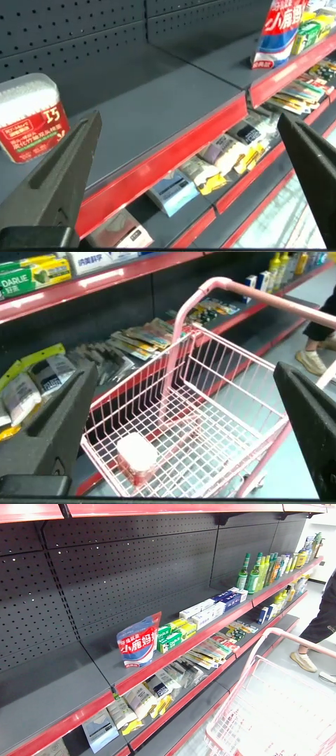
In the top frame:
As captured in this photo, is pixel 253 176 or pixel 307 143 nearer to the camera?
pixel 307 143

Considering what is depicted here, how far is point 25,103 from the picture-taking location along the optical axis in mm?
297

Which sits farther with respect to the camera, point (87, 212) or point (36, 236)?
point (87, 212)

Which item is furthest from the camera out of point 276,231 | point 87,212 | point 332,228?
point 276,231

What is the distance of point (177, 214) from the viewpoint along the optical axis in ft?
2.311

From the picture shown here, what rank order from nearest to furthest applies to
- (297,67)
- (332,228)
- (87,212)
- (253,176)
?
(332,228) < (87,212) < (297,67) < (253,176)

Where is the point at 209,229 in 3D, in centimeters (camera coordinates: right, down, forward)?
(18.6, 47.7, 104.5)

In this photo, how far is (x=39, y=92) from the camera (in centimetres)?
30.4

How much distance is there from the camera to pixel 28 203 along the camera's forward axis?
7.6cm

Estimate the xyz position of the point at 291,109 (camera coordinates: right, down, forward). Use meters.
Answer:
(0.558, -0.074, 1.034)

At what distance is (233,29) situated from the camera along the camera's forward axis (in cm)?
66.7

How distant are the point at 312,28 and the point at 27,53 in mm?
633

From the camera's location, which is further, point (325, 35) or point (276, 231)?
point (276, 231)

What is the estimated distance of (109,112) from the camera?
15.74 inches

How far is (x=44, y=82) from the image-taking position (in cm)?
31.2

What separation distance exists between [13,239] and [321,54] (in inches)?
28.47

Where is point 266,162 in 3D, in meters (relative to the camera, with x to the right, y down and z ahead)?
(0.372, 0.140, 0.866)

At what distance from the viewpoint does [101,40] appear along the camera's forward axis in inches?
21.93

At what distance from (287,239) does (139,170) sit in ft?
3.758

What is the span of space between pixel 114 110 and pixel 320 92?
3.703 feet

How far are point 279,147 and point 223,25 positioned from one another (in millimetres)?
521

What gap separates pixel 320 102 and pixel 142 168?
1113mm

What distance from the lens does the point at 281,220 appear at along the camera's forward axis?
1.220m
